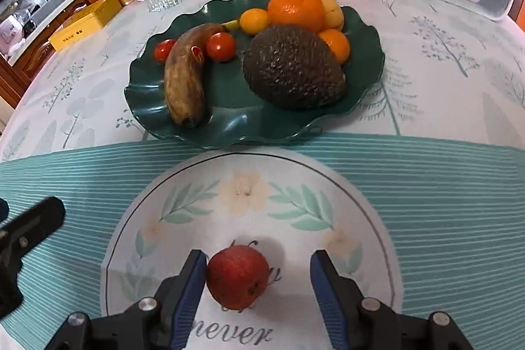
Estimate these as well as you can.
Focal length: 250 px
Width-wise, the small red fruit at (238, 283) comes in at 3.3 cm.
From the lens, the avocado at (292, 68) is about 13.9 cm away.
Between the browned banana at (185, 83) and the dark green plate at (158, 100), the one more in the foreground is the browned banana.
The picture puts the small red fruit at (238, 283) at a depth of 11.2 cm.
